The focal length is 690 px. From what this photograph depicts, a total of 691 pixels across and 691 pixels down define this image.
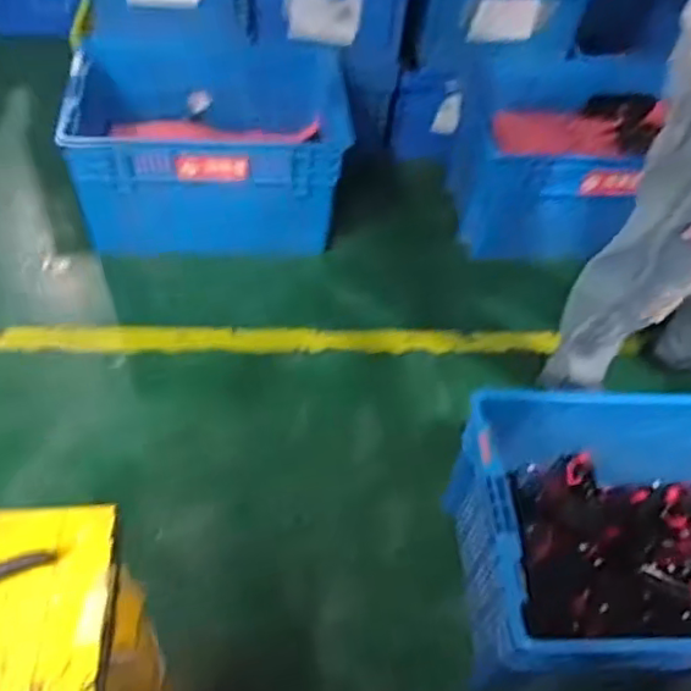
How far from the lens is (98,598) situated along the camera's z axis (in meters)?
0.394

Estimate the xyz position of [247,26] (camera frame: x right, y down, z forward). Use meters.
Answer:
(-0.222, -0.712, 1.598)

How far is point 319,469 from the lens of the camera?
4.097ft

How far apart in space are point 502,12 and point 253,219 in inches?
30.14

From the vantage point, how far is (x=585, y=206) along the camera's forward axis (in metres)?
1.481

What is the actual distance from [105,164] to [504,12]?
96.8cm

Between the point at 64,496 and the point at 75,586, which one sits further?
the point at 64,496

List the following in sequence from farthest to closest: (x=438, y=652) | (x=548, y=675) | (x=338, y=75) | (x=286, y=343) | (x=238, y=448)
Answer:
(x=338, y=75) → (x=286, y=343) → (x=238, y=448) → (x=438, y=652) → (x=548, y=675)

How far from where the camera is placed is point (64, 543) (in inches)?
16.23

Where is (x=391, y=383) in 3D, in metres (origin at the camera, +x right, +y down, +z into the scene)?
(0.090, 0.079, 1.385)

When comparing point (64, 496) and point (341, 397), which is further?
point (341, 397)

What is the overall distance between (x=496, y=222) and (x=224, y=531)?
0.926 m

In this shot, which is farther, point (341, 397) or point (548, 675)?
point (341, 397)

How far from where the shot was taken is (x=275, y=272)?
5.054 feet

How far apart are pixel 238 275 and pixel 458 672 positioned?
905mm

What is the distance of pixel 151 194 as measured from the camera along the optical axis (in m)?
1.453

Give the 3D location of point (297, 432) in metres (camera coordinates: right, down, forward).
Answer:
(-0.091, 0.165, 1.285)

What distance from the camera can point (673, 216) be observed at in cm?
92.8

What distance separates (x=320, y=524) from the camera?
3.903ft

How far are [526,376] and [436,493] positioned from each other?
34.0 cm

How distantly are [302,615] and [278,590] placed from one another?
56mm

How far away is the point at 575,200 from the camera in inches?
58.52

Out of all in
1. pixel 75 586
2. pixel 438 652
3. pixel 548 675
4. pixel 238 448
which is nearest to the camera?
pixel 75 586
